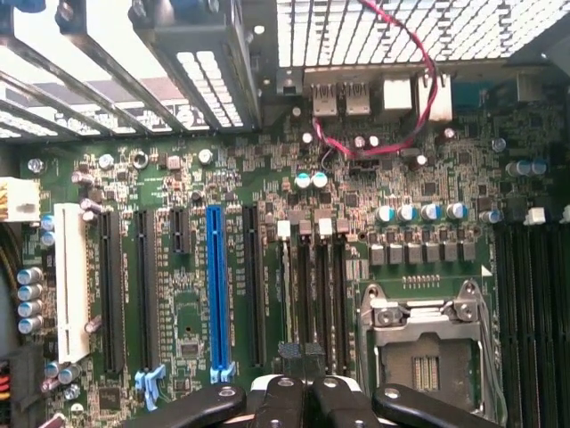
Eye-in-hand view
[INFO] depth to the surface at (502, 366) (mm): 201
[INFO] distance camera to the metal processor socket at (423, 344) (mm): 199
[INFO] measured depth of the surface at (77, 292) (mm): 196
[INFO] the surface at (419, 203) vs the surface at (314, 47) farther: surface at (419, 203)
[INFO] depth of the surface at (77, 410) (mm): 202
[INFO] the surface at (381, 223) z-depth (mm): 204
